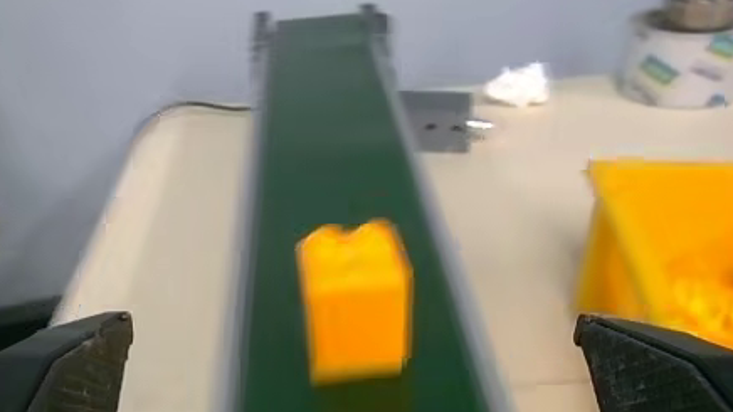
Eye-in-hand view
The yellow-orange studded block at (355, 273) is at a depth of 19.5 centimetres.
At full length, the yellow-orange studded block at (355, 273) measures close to 4.5 centimetres.
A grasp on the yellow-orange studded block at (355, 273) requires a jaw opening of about 3.1 centimetres.
